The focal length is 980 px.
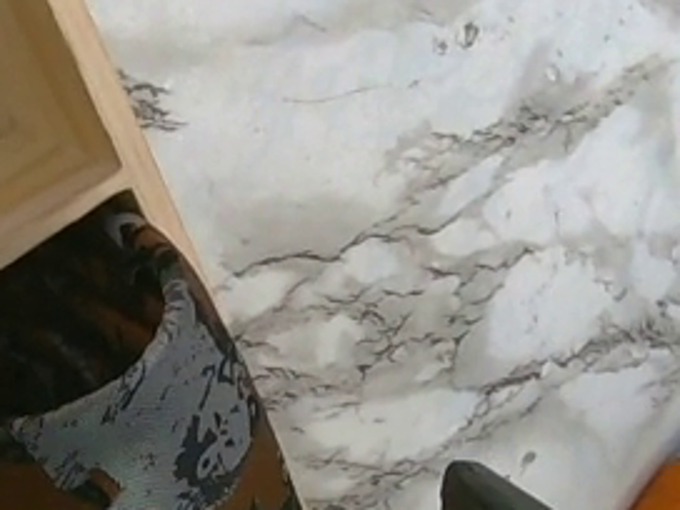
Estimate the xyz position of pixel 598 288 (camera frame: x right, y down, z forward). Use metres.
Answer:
(0.096, 0.014, 0.383)

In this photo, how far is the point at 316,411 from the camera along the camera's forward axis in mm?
306

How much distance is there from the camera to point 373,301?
1.016 feet

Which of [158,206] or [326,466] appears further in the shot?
[326,466]

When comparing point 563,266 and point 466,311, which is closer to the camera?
point 466,311

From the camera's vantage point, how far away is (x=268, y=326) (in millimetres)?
286

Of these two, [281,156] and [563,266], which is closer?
[281,156]

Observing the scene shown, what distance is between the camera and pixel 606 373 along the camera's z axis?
401 millimetres

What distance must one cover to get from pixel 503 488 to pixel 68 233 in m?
0.107

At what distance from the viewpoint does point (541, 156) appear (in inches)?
13.50

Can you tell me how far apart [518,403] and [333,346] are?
0.099 m

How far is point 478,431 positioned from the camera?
360 mm

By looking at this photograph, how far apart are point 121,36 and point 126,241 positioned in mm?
72

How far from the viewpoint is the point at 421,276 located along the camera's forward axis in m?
0.320

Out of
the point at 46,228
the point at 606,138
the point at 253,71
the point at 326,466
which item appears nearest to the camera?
the point at 46,228

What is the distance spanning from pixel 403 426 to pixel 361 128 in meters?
0.105

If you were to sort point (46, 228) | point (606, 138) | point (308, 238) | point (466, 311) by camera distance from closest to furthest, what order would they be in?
1. point (46, 228)
2. point (308, 238)
3. point (466, 311)
4. point (606, 138)

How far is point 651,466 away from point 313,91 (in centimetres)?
26.2

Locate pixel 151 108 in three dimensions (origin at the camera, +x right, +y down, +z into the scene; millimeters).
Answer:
(-47, -36, 245)

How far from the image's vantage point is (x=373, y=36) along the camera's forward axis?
28.4 cm

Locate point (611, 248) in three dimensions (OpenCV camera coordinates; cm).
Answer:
(10.0, -0.1, 38.1)

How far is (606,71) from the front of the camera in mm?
352

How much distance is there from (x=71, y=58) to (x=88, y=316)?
55 mm
